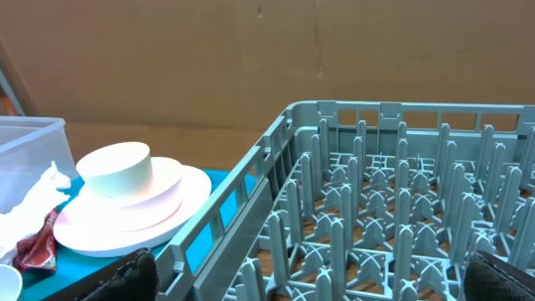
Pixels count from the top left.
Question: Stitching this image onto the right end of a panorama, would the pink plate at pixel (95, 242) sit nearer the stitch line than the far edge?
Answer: yes

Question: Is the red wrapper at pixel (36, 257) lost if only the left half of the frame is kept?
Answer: no

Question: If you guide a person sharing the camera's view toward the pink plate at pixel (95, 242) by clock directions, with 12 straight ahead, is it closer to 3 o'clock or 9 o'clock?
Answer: 9 o'clock

